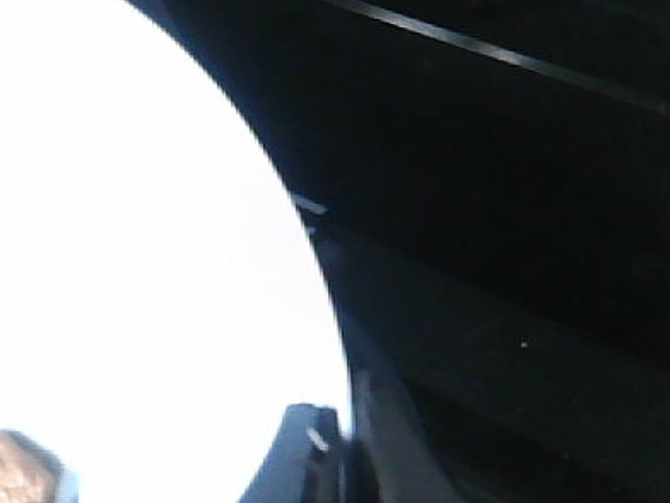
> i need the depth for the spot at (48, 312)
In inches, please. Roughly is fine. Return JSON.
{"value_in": 6}
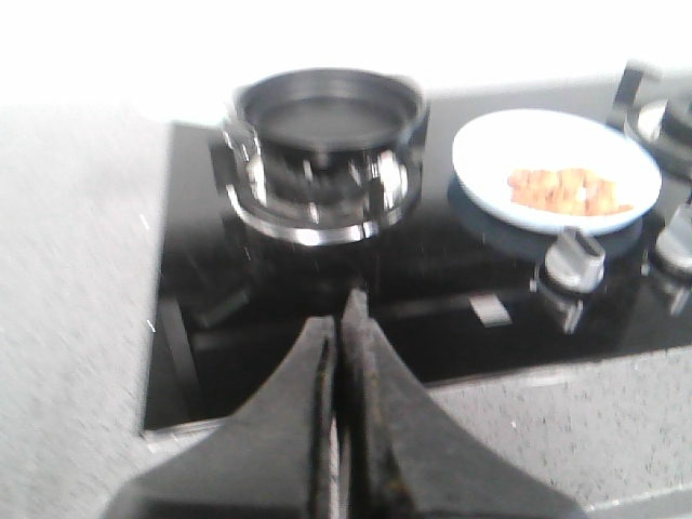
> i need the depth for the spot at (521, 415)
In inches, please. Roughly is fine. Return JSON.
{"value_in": 13}
